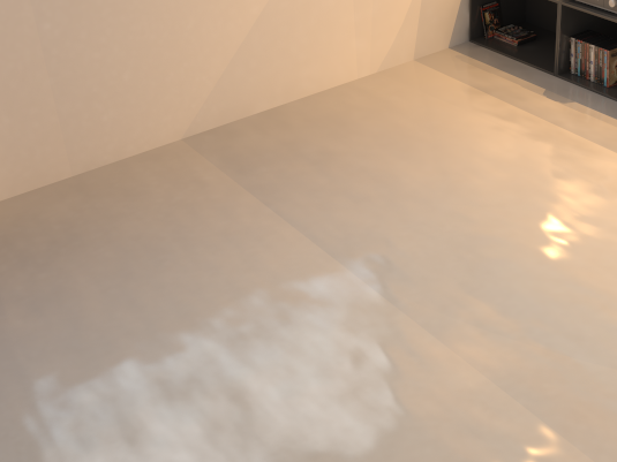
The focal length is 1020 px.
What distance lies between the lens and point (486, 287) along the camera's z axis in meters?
3.85

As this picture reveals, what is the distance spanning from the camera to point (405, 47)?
18.7 ft

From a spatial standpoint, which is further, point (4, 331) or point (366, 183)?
point (366, 183)

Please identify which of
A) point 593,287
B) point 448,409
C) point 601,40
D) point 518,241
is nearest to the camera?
point 448,409

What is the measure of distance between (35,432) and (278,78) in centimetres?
259

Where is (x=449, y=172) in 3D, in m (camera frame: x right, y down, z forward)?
(0.62, -0.26, 4.63)

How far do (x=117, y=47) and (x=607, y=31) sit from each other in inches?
99.4

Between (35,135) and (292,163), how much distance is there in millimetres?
1212

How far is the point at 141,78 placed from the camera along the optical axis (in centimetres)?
492

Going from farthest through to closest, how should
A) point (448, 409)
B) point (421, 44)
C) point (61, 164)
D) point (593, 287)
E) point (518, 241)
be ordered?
1. point (421, 44)
2. point (61, 164)
3. point (518, 241)
4. point (593, 287)
5. point (448, 409)

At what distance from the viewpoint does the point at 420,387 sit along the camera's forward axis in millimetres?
3394

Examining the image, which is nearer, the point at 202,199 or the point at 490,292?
the point at 490,292

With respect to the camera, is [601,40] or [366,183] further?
[601,40]

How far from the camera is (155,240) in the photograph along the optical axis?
14.3 feet

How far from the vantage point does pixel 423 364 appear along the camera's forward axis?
3494mm

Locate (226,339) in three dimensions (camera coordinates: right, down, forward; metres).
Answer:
(-0.30, 0.40, 3.70)

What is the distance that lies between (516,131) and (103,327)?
87.4 inches

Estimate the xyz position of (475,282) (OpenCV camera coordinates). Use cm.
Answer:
(63, 20, 388)

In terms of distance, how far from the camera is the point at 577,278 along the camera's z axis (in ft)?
12.7

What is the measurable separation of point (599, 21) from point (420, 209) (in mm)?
1722

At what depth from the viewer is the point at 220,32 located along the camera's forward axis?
5.05m

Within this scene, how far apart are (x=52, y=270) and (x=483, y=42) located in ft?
9.50

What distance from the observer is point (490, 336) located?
360 cm
